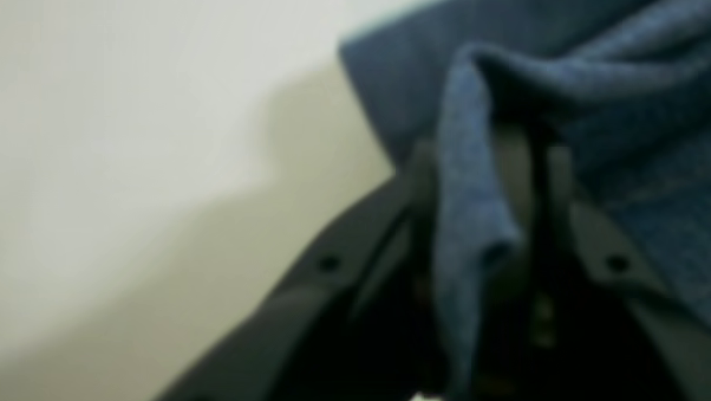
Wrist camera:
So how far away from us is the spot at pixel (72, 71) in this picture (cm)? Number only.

21.9

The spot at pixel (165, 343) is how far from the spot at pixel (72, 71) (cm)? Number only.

9.0

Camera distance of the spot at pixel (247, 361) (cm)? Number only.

7.2

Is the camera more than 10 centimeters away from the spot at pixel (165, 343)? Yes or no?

Yes.

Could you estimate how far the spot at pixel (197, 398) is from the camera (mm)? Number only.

68

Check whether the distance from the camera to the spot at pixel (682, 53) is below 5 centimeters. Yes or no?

No.

